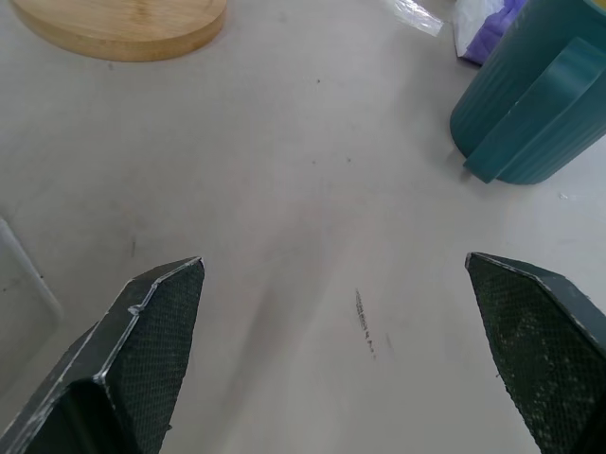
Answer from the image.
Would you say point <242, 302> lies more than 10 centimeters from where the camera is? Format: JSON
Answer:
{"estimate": true}
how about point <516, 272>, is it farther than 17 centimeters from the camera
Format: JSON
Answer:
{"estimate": false}
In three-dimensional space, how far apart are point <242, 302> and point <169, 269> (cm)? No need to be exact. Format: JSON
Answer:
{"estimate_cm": 7}
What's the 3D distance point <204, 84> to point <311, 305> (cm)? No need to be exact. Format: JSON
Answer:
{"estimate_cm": 14}
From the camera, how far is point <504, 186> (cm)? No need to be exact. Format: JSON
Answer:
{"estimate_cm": 22}
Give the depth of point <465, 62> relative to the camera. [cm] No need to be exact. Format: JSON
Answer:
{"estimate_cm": 28}
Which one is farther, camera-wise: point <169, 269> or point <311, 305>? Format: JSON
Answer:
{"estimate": "point <311, 305>"}
